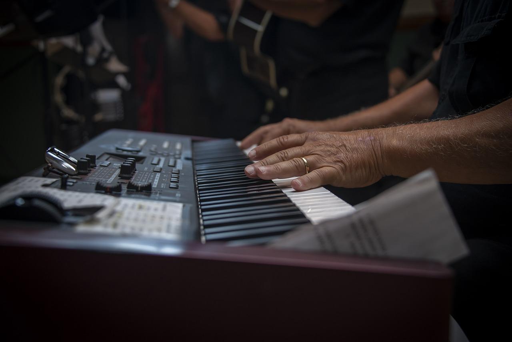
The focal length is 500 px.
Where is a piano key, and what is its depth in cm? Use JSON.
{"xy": [251, 219], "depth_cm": 50.3}
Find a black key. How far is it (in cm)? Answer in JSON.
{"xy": [249, 232], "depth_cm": 46.4}
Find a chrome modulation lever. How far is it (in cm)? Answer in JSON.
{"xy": [61, 161], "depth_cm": 55.7}
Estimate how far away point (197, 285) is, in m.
0.40
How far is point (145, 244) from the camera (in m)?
0.39
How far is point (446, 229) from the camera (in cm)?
39.2
